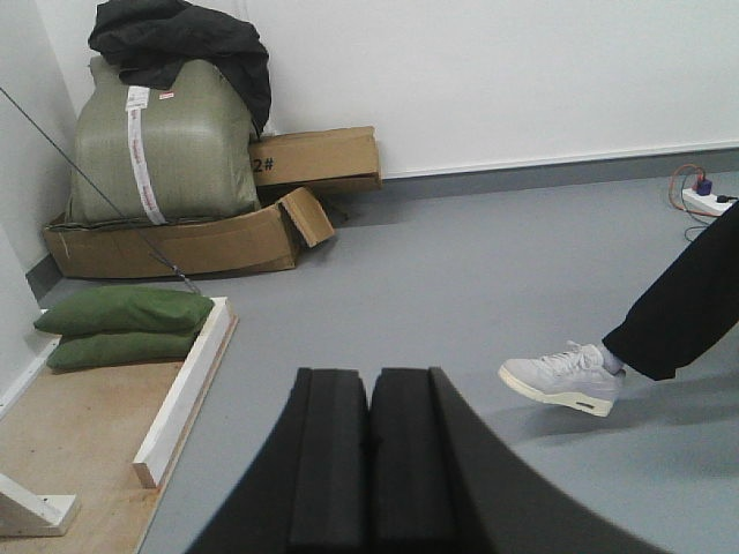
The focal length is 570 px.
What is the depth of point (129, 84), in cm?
200.1
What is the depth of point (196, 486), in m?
1.259
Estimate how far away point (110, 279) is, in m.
2.166
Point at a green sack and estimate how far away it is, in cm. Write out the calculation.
Position in the image: (117, 308)
Edges: (46, 312), (211, 306)
Size in pixels = sqrt((211 - 46)**2 + (312 - 306)**2) = 165 px
Real size ~ 45.4 cm
Distance = focal length * real size / size in pixels = 570 * 45.4 / 165 = 156.8 cm
